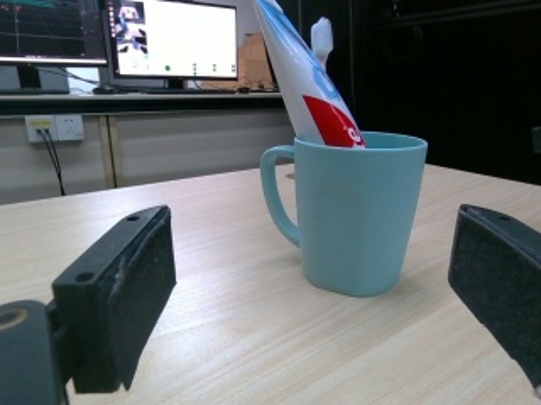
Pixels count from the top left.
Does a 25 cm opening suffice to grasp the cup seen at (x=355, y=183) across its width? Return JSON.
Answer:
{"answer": true}
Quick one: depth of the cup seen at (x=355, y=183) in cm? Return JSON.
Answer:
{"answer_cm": 22.5}
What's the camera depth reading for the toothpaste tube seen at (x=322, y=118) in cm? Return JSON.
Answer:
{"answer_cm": 24.1}
